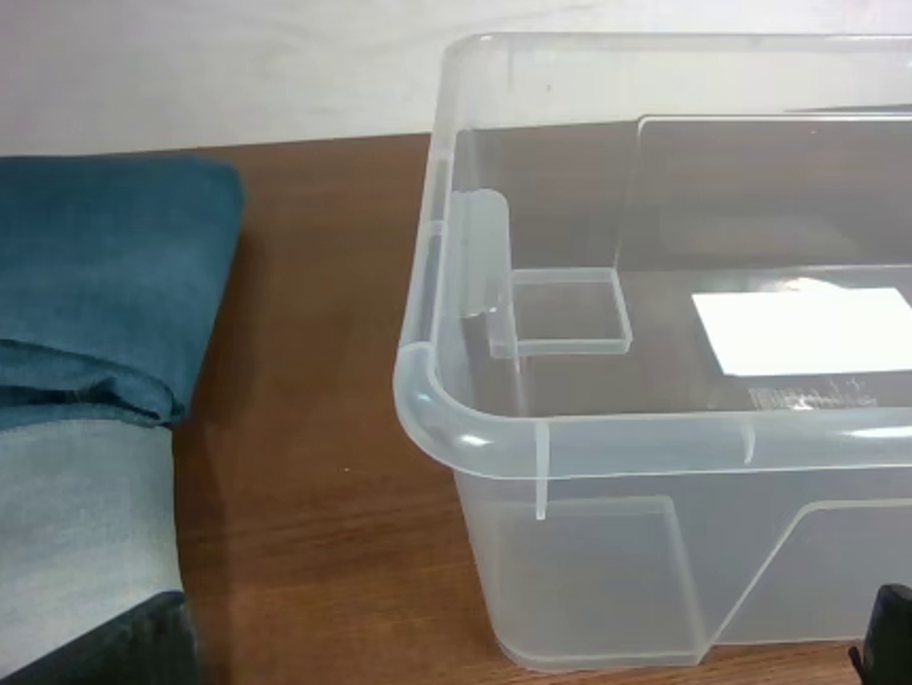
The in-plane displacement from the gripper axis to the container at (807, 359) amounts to 141 mm right and 76 mm down.
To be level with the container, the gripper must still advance 262 mm.
